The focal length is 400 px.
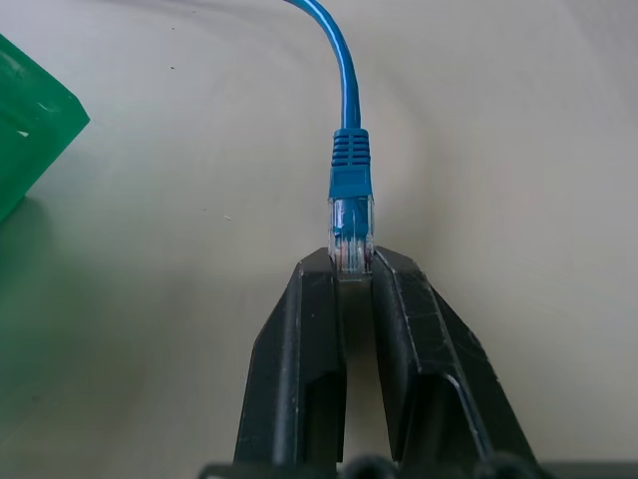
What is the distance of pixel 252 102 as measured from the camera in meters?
0.140

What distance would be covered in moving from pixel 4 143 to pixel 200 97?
6.7 cm

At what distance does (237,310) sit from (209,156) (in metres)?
0.054

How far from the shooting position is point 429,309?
6.9 cm

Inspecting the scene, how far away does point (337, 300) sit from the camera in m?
0.072

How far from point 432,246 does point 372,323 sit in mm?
29

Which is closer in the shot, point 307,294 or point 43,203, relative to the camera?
point 307,294

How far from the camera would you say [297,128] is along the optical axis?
0.133m

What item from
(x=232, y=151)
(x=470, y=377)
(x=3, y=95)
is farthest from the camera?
(x=232, y=151)

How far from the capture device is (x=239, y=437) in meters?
0.058

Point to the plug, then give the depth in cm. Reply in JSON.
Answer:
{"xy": [349, 166], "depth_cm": 9.9}

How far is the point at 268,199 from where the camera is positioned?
11.8 cm

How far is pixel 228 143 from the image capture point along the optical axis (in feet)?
0.422

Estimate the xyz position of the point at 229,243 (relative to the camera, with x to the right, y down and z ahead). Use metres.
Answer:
(-0.025, 0.001, 0.110)

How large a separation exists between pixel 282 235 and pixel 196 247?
0.024m

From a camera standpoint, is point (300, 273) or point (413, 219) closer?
point (300, 273)

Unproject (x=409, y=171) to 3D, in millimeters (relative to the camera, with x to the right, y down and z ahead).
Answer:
(28, -22, 123)

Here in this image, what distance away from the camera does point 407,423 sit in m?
0.065
